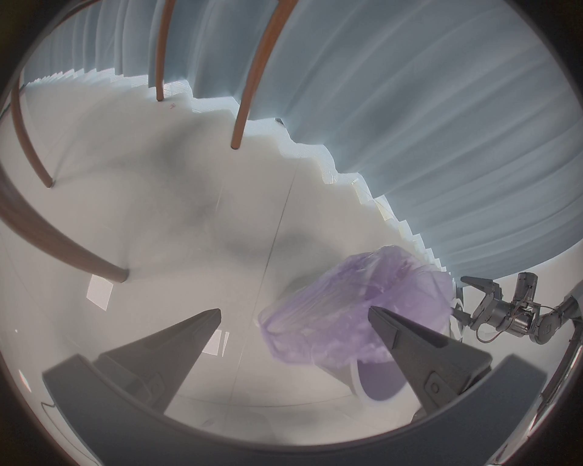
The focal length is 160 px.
depth of point column 260, row 269: 35 cm
point column 304, row 172 z-depth: 52 cm
estimated depth of point column 365, row 114: 40 cm
viewer distance to point column 203, row 285: 28 cm
camera proximity point column 342, row 191 vs point column 309, row 104: point column 309, row 104
point column 246, row 370 depth (from camera): 26 cm
estimated 3D distance, point column 246, row 370 to point column 342, row 191: 64 cm
